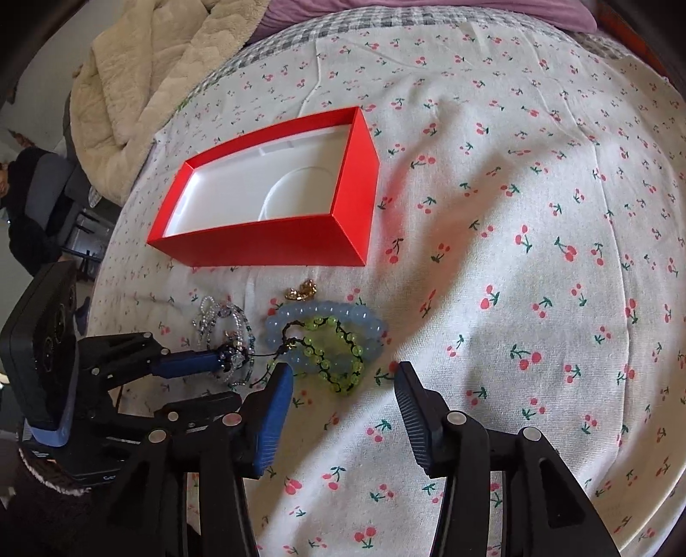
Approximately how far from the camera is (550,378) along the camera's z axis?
0.106 m

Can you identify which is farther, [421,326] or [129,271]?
[129,271]

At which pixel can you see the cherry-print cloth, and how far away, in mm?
[536,257], 127 mm

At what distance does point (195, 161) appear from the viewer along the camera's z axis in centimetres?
19.6

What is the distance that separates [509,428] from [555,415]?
0.028m

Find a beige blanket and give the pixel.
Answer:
[142, 86]

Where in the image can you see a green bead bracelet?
(339, 364)

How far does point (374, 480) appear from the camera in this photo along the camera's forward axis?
0.122m

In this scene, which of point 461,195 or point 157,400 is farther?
point 157,400

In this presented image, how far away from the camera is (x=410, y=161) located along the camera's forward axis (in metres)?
0.172

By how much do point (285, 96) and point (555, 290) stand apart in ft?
1.150

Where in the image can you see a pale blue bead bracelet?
(365,317)

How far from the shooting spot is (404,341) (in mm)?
129

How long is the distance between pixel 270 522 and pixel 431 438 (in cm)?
13.1

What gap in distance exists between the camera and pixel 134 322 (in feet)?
0.791

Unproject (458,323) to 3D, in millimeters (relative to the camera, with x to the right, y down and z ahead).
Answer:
(61, 12, 132)

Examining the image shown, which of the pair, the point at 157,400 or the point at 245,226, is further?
the point at 157,400

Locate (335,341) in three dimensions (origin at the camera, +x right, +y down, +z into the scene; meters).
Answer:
(-0.005, 0.024, 0.159)

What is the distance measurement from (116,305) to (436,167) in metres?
0.428

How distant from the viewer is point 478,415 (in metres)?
0.116

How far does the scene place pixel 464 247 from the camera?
5.00 inches
